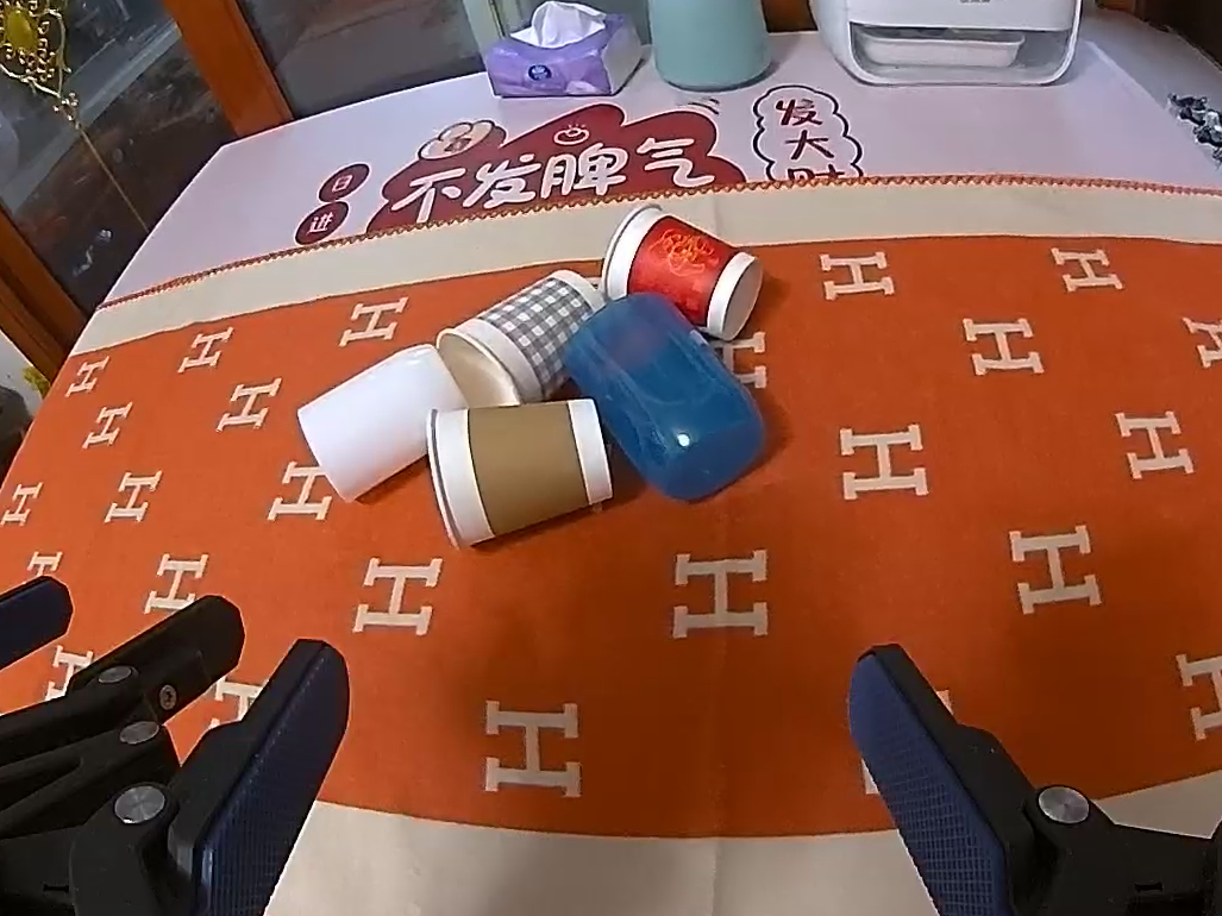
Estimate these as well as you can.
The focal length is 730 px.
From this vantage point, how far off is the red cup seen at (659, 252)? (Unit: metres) 0.414 metres
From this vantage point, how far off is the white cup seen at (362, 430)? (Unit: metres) 0.404 metres
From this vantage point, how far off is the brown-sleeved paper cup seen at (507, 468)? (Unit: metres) 0.357 metres
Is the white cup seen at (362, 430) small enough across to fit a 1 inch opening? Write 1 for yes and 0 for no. 0
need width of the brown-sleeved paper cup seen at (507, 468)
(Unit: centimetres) 8.5 centimetres
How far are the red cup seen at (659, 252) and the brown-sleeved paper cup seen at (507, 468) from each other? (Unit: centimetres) 16.0 centimetres
